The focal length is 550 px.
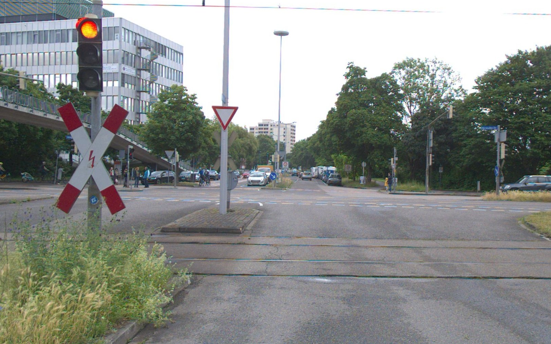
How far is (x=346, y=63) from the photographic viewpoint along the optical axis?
221 feet

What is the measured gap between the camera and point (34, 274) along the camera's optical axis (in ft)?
17.4

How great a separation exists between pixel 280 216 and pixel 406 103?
51750mm

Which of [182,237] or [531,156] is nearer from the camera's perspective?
[182,237]

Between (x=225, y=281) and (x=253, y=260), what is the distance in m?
2.04

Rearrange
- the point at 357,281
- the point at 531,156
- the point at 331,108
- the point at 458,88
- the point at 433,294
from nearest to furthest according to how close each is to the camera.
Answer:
the point at 433,294 < the point at 357,281 < the point at 531,156 < the point at 458,88 < the point at 331,108

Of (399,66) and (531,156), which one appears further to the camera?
(399,66)

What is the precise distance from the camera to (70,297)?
4.75 meters

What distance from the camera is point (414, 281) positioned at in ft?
25.4

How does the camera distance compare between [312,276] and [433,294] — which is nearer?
[433,294]

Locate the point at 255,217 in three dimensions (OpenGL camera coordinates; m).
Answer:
(-0.63, -1.34, -17.20)

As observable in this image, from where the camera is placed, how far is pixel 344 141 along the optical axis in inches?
2865

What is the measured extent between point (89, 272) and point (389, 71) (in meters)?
67.5

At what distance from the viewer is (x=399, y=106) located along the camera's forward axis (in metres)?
65.5

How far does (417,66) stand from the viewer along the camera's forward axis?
223 ft

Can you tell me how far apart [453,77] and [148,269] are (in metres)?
65.3

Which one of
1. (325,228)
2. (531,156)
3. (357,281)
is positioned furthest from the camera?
(531,156)

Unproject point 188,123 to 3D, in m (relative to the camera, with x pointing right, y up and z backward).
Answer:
(-7.94, 4.25, -50.60)

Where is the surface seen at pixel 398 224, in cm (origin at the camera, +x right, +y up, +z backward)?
(351, -143, -1560)

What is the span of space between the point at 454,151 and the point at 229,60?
47389 mm

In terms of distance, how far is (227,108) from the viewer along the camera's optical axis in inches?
683

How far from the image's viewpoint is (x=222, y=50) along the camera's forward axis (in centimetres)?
1756

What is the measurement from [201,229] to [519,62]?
51842mm
